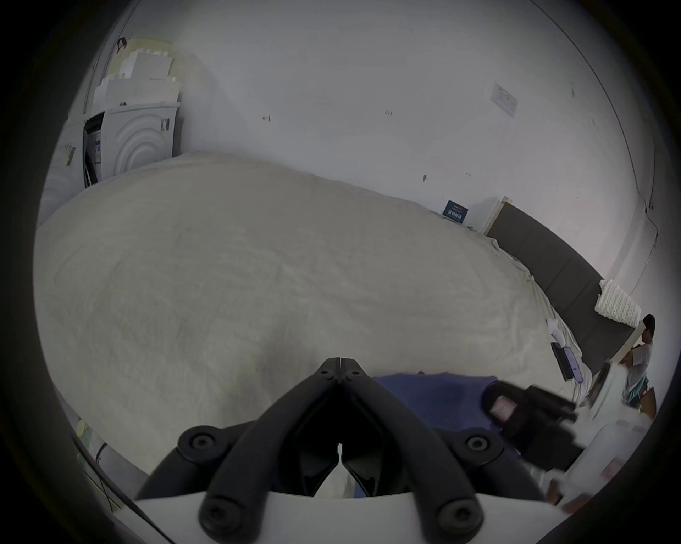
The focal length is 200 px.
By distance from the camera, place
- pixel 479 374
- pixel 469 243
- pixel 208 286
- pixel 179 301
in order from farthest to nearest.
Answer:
pixel 469 243 → pixel 479 374 → pixel 208 286 → pixel 179 301

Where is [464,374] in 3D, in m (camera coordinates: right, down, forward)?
(0.199, 0.165, 0.257)

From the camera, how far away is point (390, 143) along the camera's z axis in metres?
0.952

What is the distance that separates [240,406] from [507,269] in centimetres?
102.2

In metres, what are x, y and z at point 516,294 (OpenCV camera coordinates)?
(0.635, 0.081, 0.546)

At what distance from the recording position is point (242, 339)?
0.206 metres

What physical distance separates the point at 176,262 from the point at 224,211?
203 mm

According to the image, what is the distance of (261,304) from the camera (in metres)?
0.254

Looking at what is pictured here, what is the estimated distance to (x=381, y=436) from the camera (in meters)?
0.055

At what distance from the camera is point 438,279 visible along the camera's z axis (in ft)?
1.488

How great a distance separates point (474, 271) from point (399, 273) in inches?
14.10

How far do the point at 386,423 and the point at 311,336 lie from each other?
19.8 centimetres

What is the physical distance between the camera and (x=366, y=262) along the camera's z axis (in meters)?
0.409

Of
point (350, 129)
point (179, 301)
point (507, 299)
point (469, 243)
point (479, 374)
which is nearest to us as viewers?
point (179, 301)

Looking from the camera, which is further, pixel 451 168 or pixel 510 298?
pixel 451 168

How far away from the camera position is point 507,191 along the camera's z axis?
40.59 inches

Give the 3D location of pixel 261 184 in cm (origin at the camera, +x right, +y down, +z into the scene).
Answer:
(-27.0, -29.9, 60.7)

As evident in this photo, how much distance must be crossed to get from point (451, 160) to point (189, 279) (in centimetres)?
134.0

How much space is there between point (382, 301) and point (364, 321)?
2.39 inches

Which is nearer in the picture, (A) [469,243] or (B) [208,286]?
(B) [208,286]

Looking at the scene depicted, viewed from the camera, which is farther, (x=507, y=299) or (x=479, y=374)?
(x=507, y=299)

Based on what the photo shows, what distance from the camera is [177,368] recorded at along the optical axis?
0.148 m

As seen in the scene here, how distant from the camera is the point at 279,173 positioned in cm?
79.2
